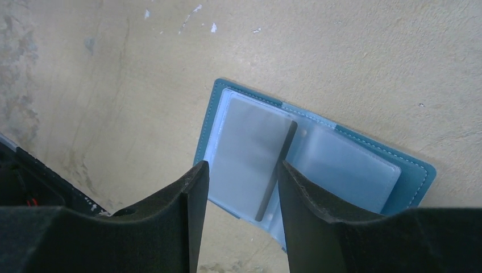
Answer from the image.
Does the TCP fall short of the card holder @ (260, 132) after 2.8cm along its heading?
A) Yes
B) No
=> A
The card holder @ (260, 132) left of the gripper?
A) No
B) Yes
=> A
